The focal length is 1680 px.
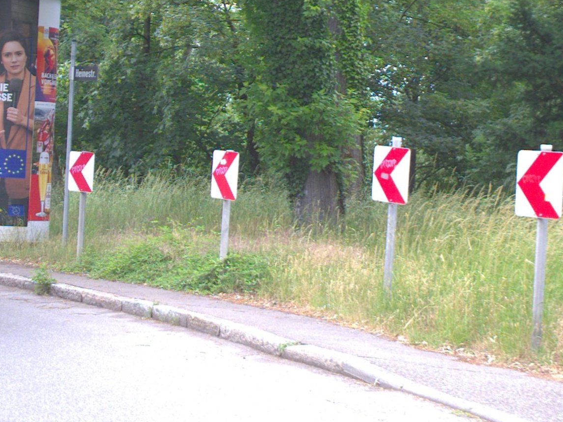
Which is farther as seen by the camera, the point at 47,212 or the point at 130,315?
the point at 47,212

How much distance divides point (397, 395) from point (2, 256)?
44.2 feet

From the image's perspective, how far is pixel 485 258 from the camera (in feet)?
47.4

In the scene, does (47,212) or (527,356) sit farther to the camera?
(47,212)

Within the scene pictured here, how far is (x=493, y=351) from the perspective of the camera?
520 inches

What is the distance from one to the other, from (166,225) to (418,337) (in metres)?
9.22

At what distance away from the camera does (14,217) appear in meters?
24.4

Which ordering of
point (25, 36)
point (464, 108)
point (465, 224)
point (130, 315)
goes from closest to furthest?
1. point (465, 224)
2. point (130, 315)
3. point (25, 36)
4. point (464, 108)

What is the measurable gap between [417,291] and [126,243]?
721 cm

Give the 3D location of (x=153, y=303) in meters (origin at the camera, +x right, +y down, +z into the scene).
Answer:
(-1.20, 0.86, 15.81)

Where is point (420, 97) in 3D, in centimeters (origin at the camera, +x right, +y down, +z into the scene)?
(322, -263, 3914)

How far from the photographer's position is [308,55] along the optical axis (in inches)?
880

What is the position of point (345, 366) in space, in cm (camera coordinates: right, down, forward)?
(45, 110, 1200)

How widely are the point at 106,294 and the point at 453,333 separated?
4.75 m

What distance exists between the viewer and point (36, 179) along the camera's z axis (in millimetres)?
24484

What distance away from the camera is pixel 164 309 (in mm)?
15602

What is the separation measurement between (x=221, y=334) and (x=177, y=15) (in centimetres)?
2856

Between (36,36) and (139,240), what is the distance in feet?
17.6

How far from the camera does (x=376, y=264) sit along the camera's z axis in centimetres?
1625

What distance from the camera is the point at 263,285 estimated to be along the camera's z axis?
1705 centimetres

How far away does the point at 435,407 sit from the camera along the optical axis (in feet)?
33.9

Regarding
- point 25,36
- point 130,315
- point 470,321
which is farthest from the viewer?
point 25,36

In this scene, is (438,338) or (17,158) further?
(17,158)
